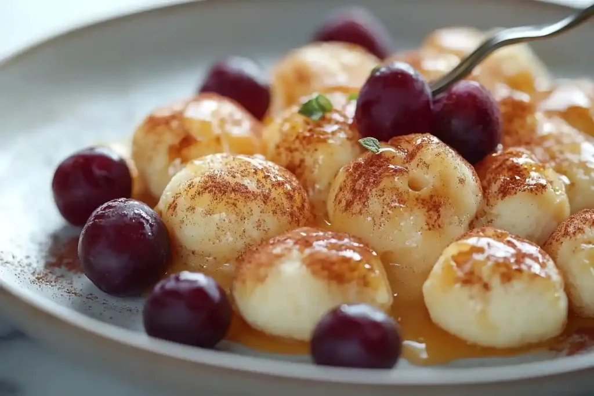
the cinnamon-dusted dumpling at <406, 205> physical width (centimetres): 3.1
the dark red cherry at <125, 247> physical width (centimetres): 2.1
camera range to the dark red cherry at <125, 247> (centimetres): 26.5
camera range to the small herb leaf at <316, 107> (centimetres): 30.0
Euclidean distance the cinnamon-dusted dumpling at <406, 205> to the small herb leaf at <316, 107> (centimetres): 4.6
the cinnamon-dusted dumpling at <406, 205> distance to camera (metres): 0.268
